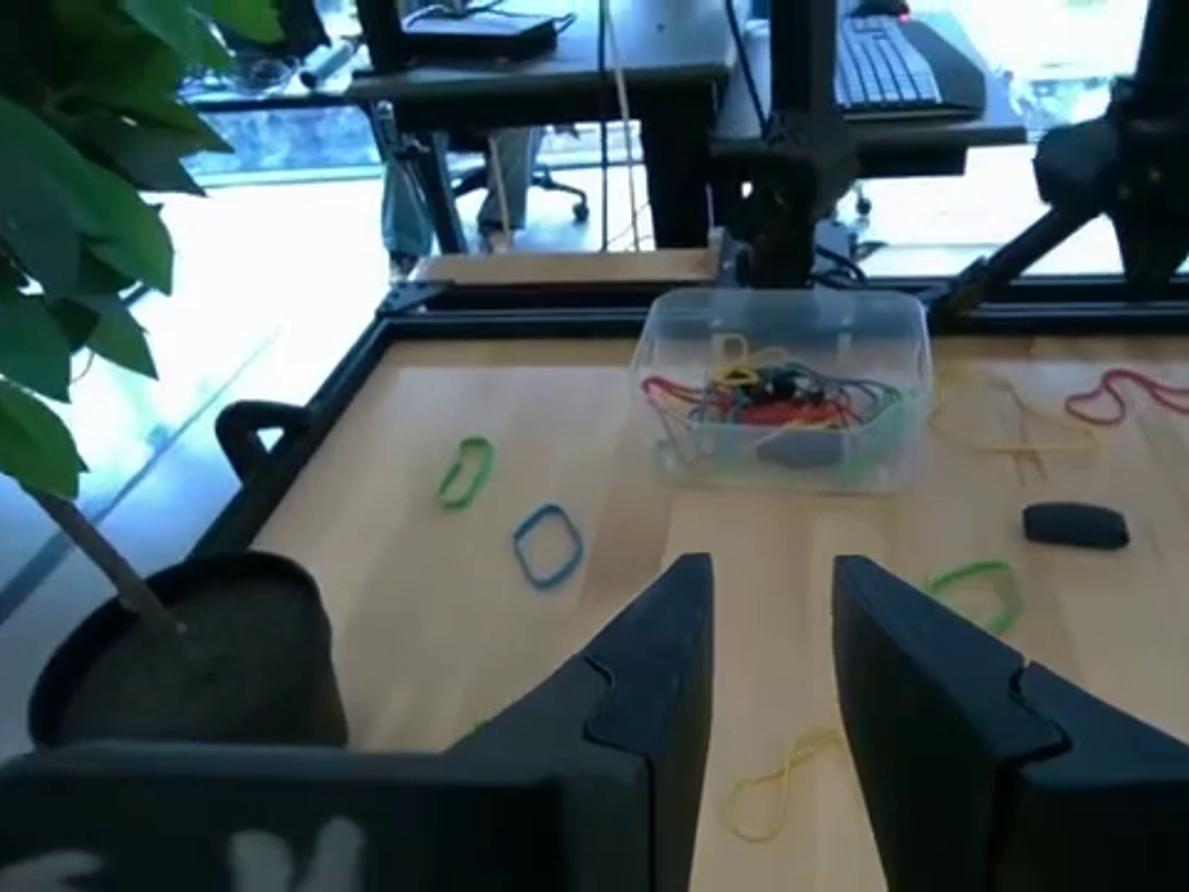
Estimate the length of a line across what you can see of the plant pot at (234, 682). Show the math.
Physical size ≈ 12.3 cm
Edge pixels: (57, 651), (329, 648)
Apparent size = √((329 − 57)² + (651 − 648)²) = 272 px
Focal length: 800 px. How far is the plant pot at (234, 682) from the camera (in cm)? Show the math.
Depth = focal length × physical size / apparent size = 800 × 12.3 / 272 = 36.2 cm
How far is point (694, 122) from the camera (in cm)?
90.7
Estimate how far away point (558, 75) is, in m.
0.91
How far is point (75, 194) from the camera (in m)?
0.19
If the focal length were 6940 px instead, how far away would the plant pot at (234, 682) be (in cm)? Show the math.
Depth = focal length × physical size / apparent size = 6940 × 12.3 / 272 = 313.8 cm
